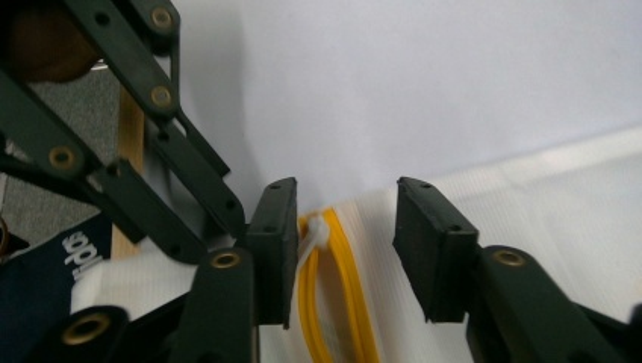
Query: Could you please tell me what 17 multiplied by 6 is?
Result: 17 multiplied by 6 is 102.
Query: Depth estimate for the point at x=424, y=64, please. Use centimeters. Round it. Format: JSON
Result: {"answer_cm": 15}
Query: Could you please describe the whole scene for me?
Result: Black gripper fingers reach over white ribbed fabric, near a yellow-orange edged opening that looks like a zipper with a whitish piece at its top. A plain pale surface fills the background. On the left there are a dark blue item with white lettering, a strip of wood and some grey flooring.
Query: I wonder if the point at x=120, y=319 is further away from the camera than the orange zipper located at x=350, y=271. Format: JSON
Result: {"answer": false}
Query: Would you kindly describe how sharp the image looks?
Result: Slightly soft and blurry
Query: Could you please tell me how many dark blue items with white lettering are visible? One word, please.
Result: One
